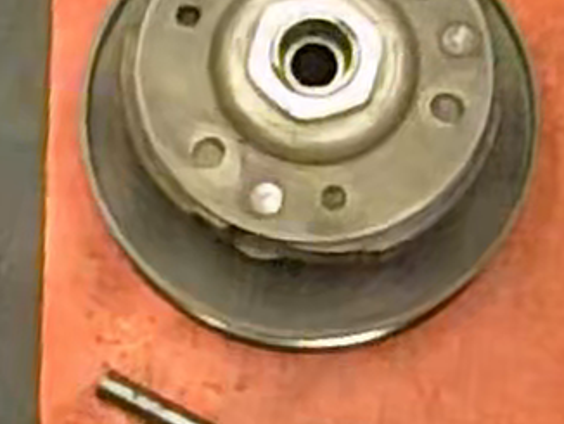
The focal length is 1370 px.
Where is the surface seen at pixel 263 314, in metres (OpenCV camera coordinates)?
(-0.006, 0.034, 0.456)

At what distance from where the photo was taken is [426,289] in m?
0.452

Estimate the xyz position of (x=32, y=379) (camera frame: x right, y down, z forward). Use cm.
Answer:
(-8.7, 5.8, 48.6)

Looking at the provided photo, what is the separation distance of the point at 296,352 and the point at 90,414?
0.074 meters

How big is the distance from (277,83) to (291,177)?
0.029 meters

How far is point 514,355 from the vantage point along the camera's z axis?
0.485m

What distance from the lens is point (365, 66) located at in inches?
16.37

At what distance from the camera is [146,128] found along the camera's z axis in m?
0.420

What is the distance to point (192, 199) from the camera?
0.418 meters

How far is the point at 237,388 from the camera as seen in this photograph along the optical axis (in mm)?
482

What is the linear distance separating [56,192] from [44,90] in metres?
0.039

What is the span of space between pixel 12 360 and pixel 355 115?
16.0 cm

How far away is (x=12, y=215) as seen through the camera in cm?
49.9

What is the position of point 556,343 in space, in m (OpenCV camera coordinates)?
(0.097, 0.046, 0.486)

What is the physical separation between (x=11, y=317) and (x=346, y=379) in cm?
12.1

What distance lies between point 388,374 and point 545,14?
0.150 m

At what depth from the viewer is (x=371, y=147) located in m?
0.418

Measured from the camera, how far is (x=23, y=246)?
1.631 ft
